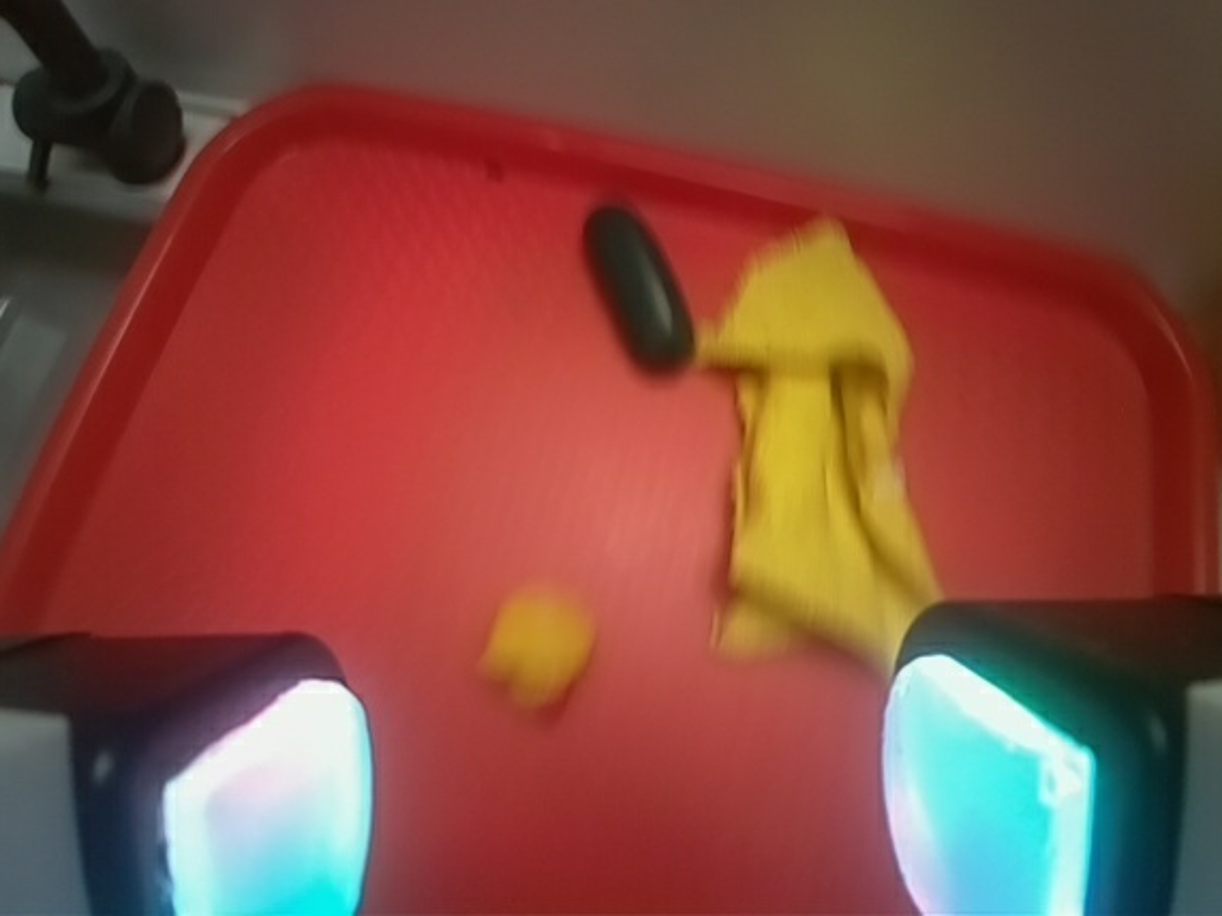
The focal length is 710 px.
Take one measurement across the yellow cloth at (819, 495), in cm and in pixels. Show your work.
Actual size ≈ 15.4 cm
Edge pixels: (804, 231), (828, 639)
Apparent size = √((828 - 804)² + (639 - 231)²) = 409 px
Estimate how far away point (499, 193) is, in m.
0.289
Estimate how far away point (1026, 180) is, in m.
0.269
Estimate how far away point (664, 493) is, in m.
0.250
